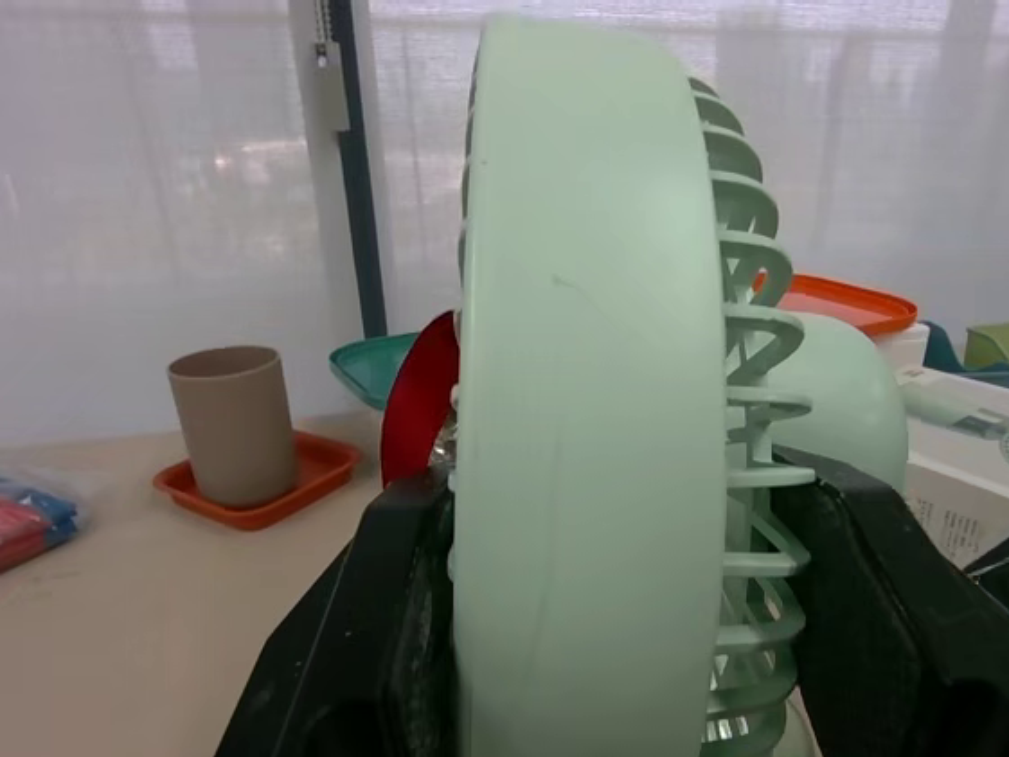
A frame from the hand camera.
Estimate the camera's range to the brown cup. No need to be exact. about 453 mm
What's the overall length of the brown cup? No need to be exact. about 117 mm
